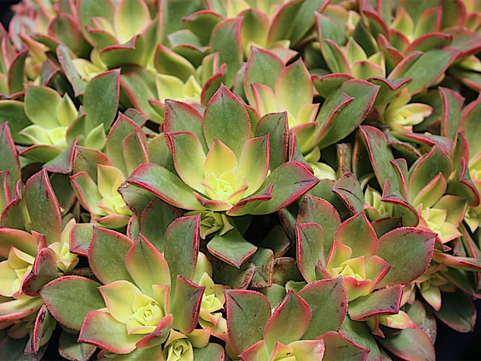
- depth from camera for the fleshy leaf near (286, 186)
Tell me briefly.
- The camera is separated from the fleshy leaf near (286, 186) by 54.7 centimeters.
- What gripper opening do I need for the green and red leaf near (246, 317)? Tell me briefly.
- The real-world width of the green and red leaf near (246, 317) is close to 2.7 centimeters.
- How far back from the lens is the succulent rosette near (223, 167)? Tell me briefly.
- The camera is separated from the succulent rosette near (223, 167) by 58.3 centimeters.
